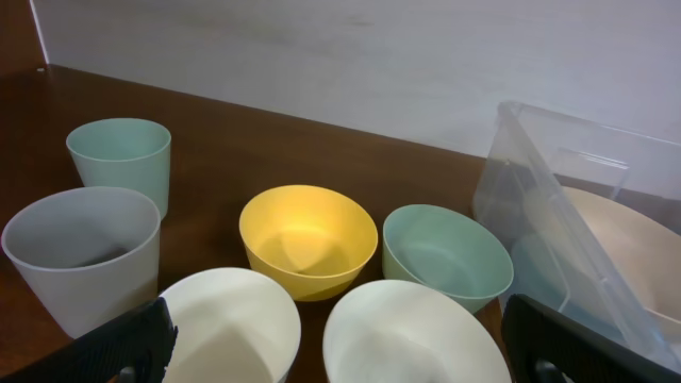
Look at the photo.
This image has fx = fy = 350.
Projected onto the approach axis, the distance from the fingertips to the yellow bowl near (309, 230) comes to 23 cm.
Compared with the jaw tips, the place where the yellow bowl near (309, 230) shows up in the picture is higher.
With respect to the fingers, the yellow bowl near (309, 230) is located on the left.
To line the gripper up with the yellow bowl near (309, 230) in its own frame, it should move 3 cm left and 12 cm down.
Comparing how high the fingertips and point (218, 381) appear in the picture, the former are higher.
